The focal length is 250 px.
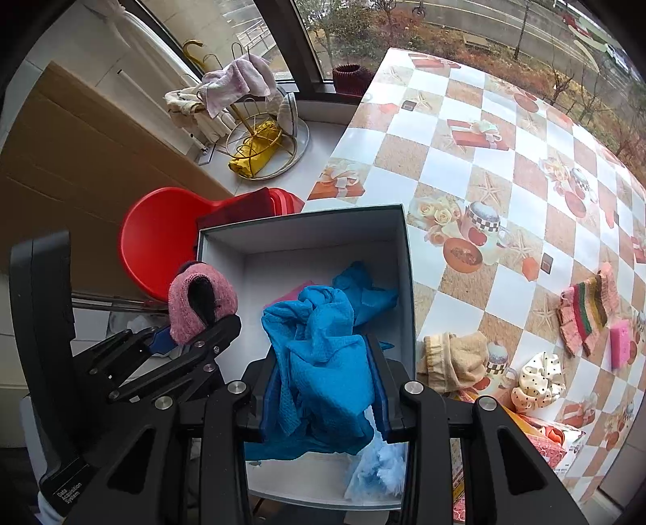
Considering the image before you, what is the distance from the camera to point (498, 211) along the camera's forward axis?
0.262 m

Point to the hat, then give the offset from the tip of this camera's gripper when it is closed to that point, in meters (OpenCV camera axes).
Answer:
(201, 303), offset (-0.079, -0.020, 0.012)

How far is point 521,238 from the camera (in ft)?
0.817

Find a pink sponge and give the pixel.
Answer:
[619, 343]

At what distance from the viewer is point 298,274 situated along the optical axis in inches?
12.10

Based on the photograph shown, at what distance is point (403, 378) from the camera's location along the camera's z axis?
0.083 meters

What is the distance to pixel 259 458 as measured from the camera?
91mm

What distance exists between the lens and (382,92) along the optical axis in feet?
1.073

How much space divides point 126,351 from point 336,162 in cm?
32.8

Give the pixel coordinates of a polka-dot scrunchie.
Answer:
(537, 379)

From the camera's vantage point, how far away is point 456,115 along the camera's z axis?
0.290m

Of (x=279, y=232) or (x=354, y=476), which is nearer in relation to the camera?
(x=354, y=476)

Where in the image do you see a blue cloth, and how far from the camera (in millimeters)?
[323, 363], 92 millimeters

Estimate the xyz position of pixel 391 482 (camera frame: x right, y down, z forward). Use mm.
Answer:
(55, 172, 149)

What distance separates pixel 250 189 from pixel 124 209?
561mm

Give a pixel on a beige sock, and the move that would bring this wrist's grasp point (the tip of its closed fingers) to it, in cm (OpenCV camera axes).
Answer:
(452, 359), offset (12.5, 4.7, 8.7)

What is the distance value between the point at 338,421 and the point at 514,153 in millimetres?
413

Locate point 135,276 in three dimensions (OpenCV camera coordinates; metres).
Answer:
(-0.435, 0.001, 0.447)

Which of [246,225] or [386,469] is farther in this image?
[246,225]

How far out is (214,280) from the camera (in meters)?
0.146

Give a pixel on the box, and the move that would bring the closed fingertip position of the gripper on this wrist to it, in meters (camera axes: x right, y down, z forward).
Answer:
[303,238], offset (-0.026, -0.078, 0.143)

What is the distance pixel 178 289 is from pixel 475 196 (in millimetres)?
338
